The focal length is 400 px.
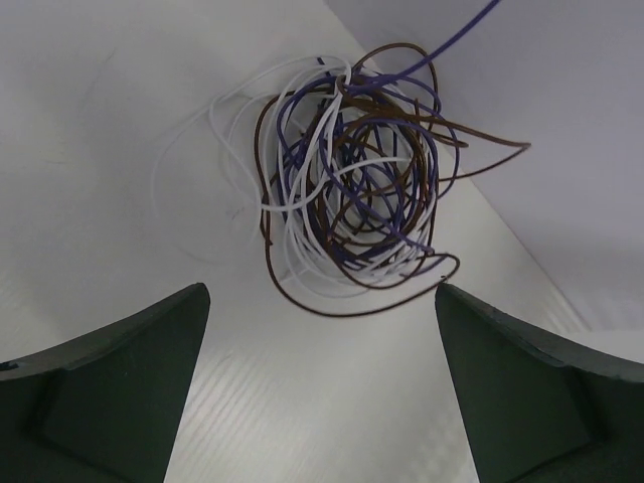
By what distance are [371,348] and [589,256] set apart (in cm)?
16.0

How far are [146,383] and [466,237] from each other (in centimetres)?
20.5

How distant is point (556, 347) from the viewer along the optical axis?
0.272ft

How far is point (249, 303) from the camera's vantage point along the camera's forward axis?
0.621 feet

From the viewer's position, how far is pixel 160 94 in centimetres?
17.3

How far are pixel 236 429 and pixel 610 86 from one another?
0.746 ft

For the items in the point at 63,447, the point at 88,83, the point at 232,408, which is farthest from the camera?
the point at 232,408

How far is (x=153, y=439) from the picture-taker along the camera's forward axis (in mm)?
104

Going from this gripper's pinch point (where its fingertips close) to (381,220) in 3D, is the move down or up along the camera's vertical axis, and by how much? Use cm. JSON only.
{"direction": "up", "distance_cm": 3.3}

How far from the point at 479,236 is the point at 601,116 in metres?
0.10

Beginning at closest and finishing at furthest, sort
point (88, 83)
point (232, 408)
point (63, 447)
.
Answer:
1. point (63, 447)
2. point (88, 83)
3. point (232, 408)

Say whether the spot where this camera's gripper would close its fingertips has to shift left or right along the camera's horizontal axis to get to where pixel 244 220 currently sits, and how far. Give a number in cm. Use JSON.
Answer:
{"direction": "left", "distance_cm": 3.0}

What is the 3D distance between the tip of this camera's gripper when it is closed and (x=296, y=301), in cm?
5.0

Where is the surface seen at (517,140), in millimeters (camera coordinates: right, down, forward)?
(115, -62, 212)

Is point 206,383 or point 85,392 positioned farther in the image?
point 206,383

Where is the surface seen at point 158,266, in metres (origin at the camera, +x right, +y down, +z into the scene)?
(-0.067, 0.006, 0.174)

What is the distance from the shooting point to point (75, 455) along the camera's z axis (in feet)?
0.24

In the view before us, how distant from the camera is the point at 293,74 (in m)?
0.20

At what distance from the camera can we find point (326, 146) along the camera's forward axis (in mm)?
190

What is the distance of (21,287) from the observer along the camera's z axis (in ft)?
0.51

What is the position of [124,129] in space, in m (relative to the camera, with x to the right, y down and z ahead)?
(-0.080, -0.053, 0.168)

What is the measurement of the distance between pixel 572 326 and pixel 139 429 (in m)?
0.31

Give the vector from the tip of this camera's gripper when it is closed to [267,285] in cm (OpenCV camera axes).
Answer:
(-2.0, -0.1, 4.3)

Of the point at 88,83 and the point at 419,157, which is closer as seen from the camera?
the point at 88,83

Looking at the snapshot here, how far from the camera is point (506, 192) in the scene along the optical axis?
247 mm

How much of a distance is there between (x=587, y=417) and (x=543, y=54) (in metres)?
0.17

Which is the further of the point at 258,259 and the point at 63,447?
the point at 258,259
